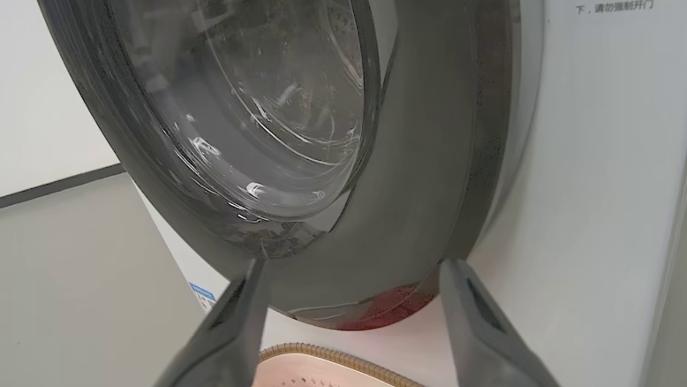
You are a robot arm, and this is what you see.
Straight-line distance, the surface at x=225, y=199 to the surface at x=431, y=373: 25.3cm.
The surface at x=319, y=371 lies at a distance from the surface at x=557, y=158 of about 36.2cm.
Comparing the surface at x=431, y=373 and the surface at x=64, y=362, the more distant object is the surface at x=64, y=362.
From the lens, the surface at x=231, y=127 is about 44.2cm away.
